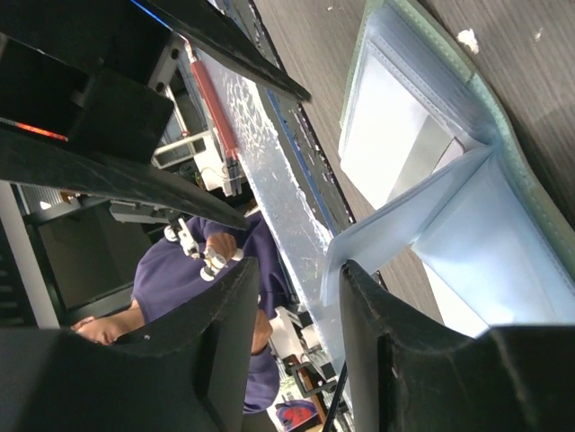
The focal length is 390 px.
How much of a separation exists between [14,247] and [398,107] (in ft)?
14.564

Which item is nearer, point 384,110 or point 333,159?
point 384,110

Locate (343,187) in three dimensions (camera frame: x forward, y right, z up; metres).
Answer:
(0.306, 0.045, 0.022)

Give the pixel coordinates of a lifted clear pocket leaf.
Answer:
(395, 234)

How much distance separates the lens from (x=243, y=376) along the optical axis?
0.113 meters

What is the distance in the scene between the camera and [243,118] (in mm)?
600

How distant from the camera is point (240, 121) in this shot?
0.650 m

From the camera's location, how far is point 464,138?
125 millimetres

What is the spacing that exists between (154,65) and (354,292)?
162 millimetres

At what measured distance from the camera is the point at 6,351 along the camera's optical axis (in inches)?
1.34

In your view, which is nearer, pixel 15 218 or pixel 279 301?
pixel 279 301

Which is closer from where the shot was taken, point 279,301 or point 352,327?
point 352,327

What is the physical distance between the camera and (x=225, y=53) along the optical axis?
168mm

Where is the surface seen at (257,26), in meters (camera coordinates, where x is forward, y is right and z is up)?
(0.352, -0.027, 0.170)

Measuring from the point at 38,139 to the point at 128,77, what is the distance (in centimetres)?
5.7

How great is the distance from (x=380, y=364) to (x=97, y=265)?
459.9 centimetres

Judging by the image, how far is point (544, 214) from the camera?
0.361 ft

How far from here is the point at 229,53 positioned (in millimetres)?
168
